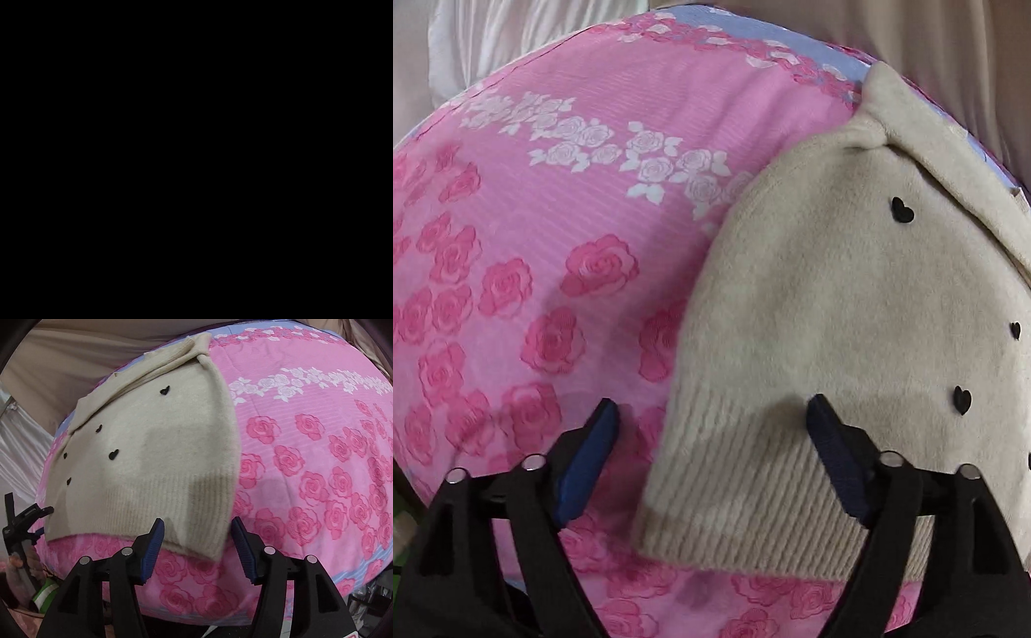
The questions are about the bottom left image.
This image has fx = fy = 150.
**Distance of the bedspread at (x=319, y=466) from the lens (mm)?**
Roughly 107 mm.

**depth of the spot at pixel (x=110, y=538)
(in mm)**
Roughly 157 mm.

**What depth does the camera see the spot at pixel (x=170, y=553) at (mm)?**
Roughly 125 mm.

